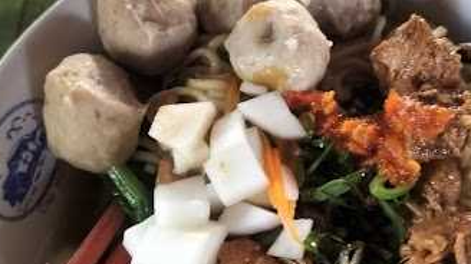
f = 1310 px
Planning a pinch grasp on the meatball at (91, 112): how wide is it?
1.2 in
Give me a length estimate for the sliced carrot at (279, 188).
1.1 in
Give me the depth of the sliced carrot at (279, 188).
12.9 in
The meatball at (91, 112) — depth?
12.9 in
